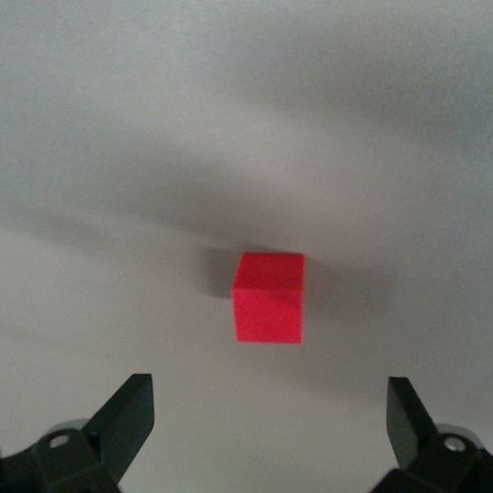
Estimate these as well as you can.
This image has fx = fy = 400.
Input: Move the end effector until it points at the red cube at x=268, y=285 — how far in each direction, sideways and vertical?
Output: 0.1 inches left; 1.8 inches up
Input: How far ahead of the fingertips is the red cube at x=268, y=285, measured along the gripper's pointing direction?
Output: about 0.9 inches
